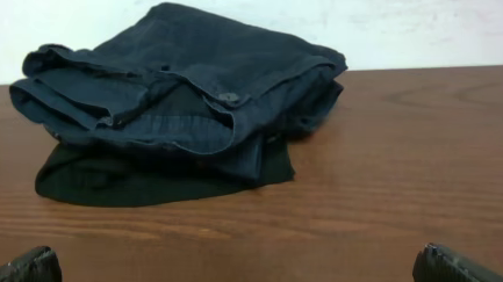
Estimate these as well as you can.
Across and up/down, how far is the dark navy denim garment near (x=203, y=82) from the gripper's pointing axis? 30 mm to the left, 33 mm down.
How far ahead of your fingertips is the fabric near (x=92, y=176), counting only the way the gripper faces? Roughly 244 mm.
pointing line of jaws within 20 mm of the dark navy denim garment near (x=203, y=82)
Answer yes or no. No.
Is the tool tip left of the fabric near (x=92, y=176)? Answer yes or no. No.
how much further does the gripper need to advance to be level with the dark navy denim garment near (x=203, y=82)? Roughly 238 mm.
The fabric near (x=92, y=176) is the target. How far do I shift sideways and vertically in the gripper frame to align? 145 mm to the left, 132 mm down.
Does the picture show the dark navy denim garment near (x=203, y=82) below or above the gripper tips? Above.
